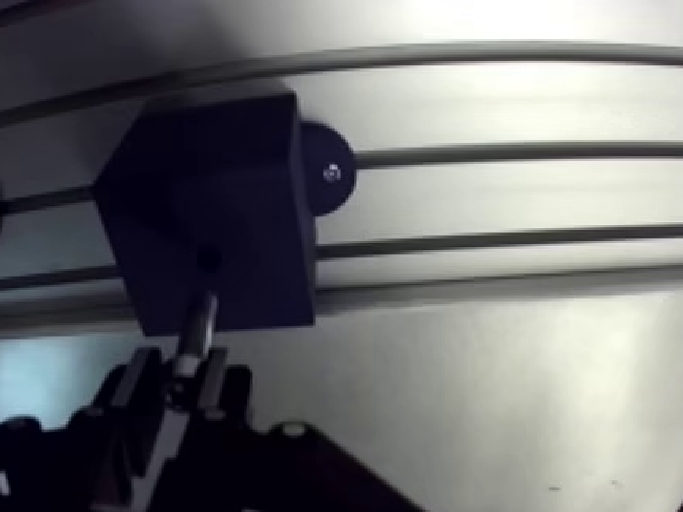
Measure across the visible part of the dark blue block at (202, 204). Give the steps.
Physical size: about 9.7 cm
Edges: (189, 107), (220, 327)
Size in the image = sqrt((220 - 189)^2 + (327 - 107)^2) = 222 px
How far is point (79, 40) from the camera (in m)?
0.238
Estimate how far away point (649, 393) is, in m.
0.350
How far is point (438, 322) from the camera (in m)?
0.322
